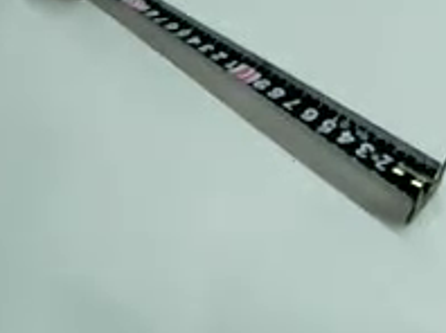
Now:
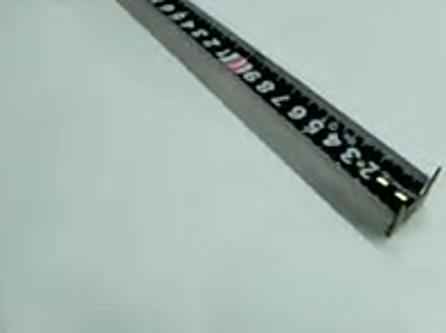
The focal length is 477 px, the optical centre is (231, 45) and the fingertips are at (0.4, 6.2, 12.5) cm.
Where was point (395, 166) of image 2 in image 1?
[407, 156]
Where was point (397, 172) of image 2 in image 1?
[411, 161]
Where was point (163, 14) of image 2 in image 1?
[168, 32]
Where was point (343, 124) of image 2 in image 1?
[354, 122]
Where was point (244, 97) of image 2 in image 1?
[256, 105]
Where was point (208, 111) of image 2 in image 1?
[218, 120]
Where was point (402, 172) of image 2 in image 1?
[415, 160]
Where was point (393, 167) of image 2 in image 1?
[406, 157]
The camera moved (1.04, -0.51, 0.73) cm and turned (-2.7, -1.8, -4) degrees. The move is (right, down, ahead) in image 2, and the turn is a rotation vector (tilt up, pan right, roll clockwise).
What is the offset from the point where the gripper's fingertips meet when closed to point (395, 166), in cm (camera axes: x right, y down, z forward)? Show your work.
Match in image 1: (407, 156)
Lens distortion: too large to triangulate
Depth ≈ 16.6 cm
Right of the camera ≈ 6.1 cm
Down from the camera ≈ 4.5 cm
From the fingertips = (right, down, depth) - fingertips = (6.1, 4.5, 16.6) - (0.4, 6.2, 12.5) = (5.7, -1.7, 4.1) cm
Between the fingers? no
